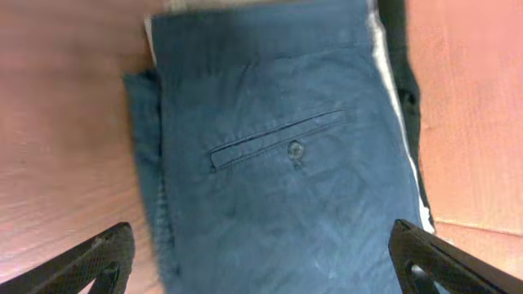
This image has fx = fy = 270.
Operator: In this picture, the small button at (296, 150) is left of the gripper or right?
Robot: Right, as far as I can tell.
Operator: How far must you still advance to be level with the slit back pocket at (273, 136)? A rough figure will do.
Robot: Estimated 13 cm.
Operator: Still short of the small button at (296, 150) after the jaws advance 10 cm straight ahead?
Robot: Yep
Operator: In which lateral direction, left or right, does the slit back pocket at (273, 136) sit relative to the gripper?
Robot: Right, that's it.
